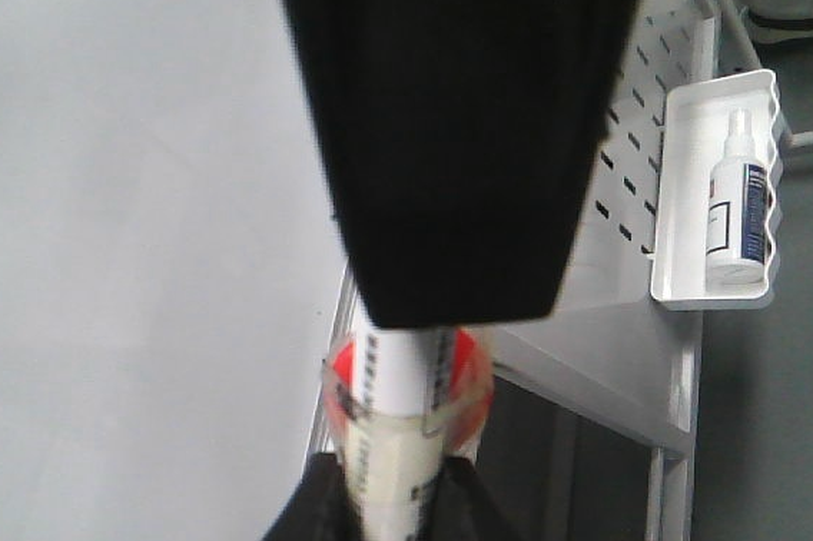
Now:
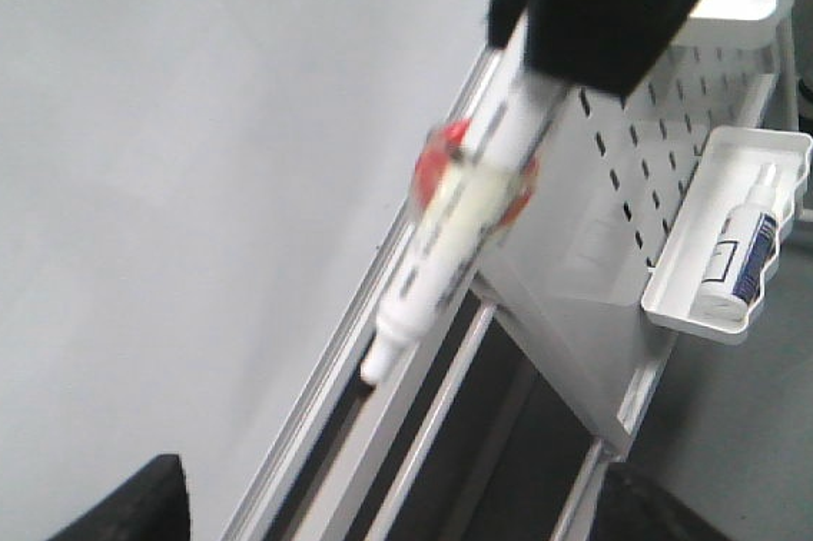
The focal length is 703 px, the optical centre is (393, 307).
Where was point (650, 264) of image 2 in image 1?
[647, 251]
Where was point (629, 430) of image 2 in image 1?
[686, 428]
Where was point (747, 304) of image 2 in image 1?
[762, 262]
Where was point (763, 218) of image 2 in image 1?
[748, 169]
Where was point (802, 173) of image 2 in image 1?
[773, 110]
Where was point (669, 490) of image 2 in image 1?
[755, 463]
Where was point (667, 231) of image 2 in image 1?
[654, 212]
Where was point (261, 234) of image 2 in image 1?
[175, 400]
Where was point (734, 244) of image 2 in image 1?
[727, 204]
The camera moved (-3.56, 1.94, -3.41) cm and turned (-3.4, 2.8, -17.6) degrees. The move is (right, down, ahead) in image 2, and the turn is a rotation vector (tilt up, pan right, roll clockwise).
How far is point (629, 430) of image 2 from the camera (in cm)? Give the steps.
Match in image 1: (686, 428)
Lens distortion: small
With the camera's turn undone = (686, 428) rotated by (3.4, -2.8, 17.6) degrees = (602, 459)
Parallax in y = 459 − 430 = 29 px
Pixels from centre = 459 − 307 = 152 px
Depth = (focal length × move down − pixels from centre × move ahead) ÷ parallax = (703 × 1.94 − 152 × (-3.41)) ÷ 29 = (1363.82 − (-518.32)) ÷ 29 = 1882.14 ÷ 29 = 64.9 cm
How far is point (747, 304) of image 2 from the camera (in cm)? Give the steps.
Match in image 1: (762, 262)
Lens distortion: small
With the camera's turn undone = (762, 262) rotated by (3.4, -2.8, 17.6) degrees = (723, 328)
Parallax in x = 723 − 747 = -24 px
Pixels from centre = 723 − 393 = 330 px
Depth = (focal length × move right − pixels from centre × move ahead) ÷ parallax = (703 × (-3.56) − 330 × (-3.41)) ÷ (-24) = (-2502.68 − (-1125.3)) ÷ (-24) = -1377.38 ÷ (-24) = 57.4 cm
